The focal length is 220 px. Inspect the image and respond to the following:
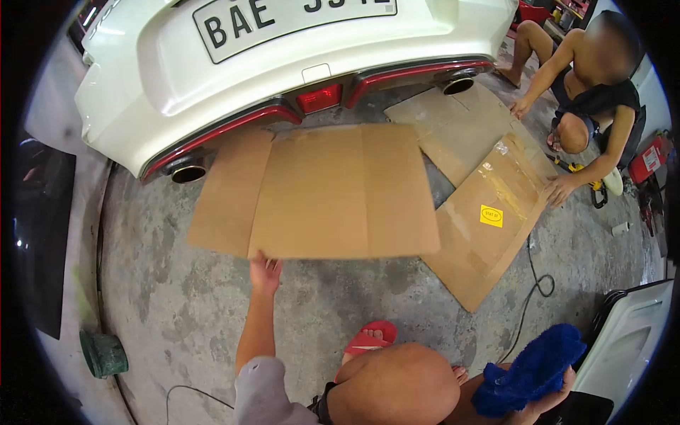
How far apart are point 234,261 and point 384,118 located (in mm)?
791

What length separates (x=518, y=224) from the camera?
2.081ft

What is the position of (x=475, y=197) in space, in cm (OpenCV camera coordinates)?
(44.4, -5.1, 68.0)

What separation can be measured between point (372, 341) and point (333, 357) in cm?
14.4

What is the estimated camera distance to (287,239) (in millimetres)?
588

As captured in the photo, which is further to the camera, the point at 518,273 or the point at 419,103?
the point at 419,103

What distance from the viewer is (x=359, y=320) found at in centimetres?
60.0

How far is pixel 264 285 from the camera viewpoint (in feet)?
1.579

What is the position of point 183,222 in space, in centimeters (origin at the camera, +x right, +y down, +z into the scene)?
(-72.0, 5.0, 73.8)

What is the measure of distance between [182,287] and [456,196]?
110.5cm

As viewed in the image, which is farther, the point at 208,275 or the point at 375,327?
the point at 208,275

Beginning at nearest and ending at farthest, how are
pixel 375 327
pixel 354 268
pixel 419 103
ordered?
pixel 375 327, pixel 354 268, pixel 419 103

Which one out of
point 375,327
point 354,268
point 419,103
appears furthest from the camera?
point 419,103

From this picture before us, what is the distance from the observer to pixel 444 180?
72.5 centimetres

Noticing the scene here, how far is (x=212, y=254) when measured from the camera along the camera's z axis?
69.4 centimetres

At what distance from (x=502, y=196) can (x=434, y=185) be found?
0.918 feet

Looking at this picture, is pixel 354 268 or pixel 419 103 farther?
pixel 419 103

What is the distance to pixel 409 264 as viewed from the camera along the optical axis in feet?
2.099

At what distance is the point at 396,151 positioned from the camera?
71.7 centimetres

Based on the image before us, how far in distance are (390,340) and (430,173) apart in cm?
57.0

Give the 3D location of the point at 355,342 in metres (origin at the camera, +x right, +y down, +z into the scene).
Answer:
(0.014, 0.372, 0.535)

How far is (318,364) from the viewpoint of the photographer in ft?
1.818

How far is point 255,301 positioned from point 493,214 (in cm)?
79.0
